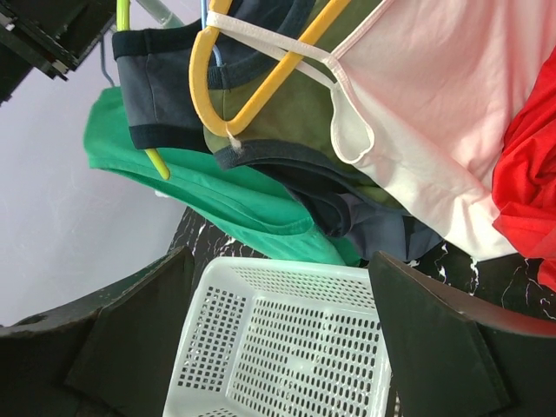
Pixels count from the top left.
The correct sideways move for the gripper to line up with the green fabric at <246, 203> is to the left.
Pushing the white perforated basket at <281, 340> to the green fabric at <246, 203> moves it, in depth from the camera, closer
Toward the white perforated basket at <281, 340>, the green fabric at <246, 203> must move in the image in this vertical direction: down.
